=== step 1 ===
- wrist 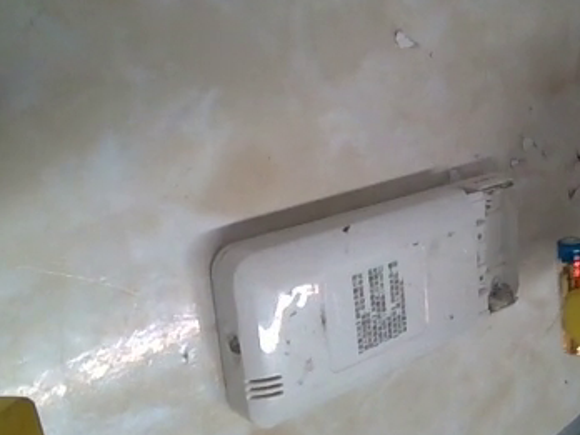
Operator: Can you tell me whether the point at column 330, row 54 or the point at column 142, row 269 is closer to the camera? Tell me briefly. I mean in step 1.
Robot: It's the point at column 142, row 269.
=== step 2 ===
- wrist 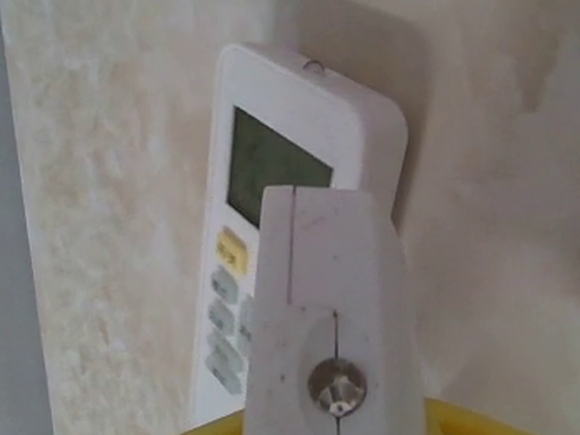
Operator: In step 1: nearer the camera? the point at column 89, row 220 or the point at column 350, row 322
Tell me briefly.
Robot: The point at column 89, row 220, by the look of it.
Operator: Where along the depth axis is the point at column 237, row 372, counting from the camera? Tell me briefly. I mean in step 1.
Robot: Somewhere near 18.3 cm.
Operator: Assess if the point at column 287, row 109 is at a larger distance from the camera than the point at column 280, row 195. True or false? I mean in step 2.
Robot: True.
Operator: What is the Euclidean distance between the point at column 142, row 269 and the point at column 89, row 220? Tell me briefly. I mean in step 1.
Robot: Estimated: 1.9 cm.
